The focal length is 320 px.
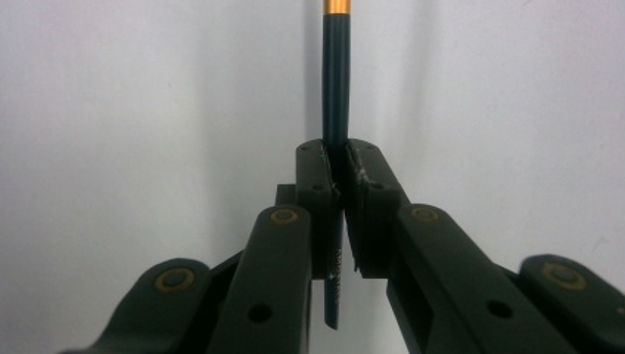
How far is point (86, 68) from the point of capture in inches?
6.00

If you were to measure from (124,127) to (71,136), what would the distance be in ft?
0.095

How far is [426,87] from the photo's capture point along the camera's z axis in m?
0.137

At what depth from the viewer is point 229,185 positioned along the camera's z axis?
0.152 m

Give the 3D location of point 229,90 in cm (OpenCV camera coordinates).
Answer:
(-3.8, -3.9, 14.7)

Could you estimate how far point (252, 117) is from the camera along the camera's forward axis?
5.79 inches

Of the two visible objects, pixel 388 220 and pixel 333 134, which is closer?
pixel 388 220

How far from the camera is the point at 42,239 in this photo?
0.165 meters

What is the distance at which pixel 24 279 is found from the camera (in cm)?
16.9

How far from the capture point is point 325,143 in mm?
110

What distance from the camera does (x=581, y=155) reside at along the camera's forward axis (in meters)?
0.134

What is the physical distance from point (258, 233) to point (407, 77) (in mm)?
103

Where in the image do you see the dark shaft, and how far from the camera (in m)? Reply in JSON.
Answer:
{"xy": [336, 89], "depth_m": 0.101}

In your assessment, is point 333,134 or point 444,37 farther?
point 444,37

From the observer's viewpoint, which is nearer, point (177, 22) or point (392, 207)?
point (392, 207)

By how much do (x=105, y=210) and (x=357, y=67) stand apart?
141 millimetres

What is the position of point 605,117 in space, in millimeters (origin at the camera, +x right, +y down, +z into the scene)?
(121, -25, 132)

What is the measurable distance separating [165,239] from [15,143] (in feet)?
0.297
